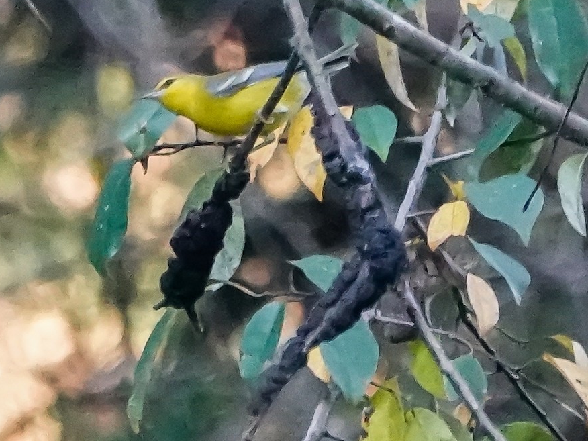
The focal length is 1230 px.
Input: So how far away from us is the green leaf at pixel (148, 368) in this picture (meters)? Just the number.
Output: 0.678
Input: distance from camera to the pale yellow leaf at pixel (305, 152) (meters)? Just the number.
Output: 0.632
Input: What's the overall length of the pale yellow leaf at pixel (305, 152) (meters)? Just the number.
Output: 0.045
